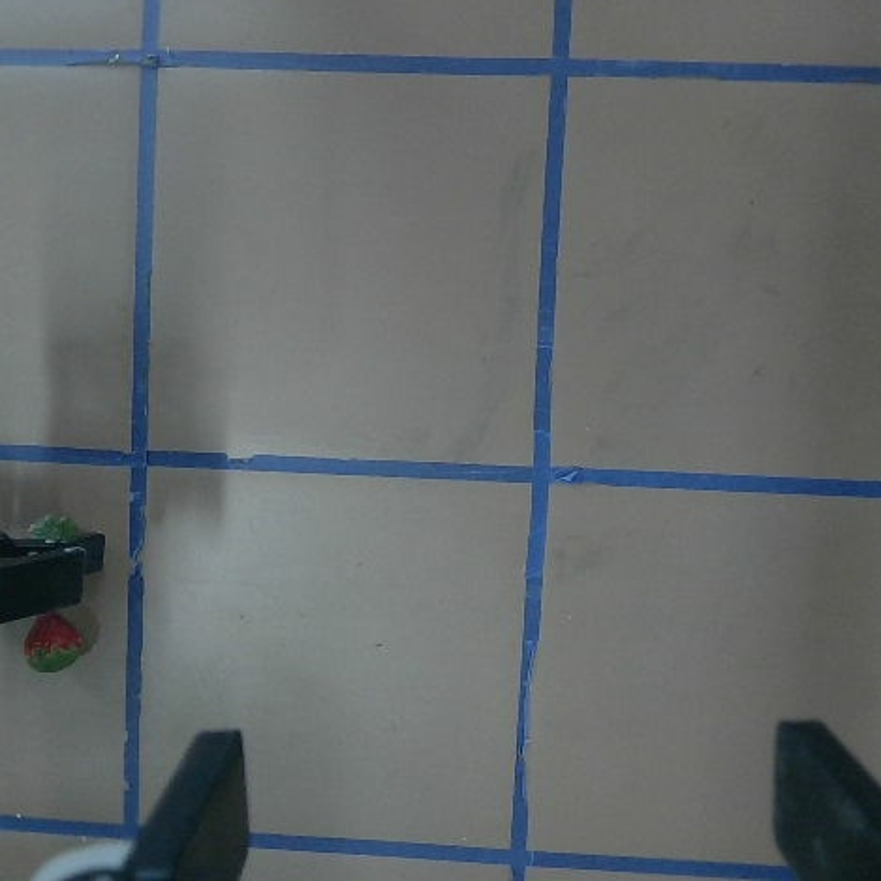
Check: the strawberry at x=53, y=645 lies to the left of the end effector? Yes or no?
Yes.
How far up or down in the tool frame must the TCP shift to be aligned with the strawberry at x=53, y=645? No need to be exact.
Down: 10 centimeters.
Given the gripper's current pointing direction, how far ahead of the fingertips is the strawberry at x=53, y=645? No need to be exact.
Roughly 34 centimeters.
